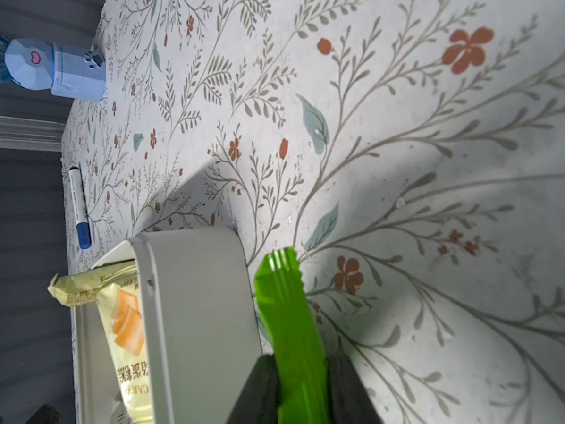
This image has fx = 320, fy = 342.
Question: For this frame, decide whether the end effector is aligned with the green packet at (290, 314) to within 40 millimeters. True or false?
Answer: true

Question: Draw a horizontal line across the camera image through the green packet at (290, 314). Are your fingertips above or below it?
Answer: below

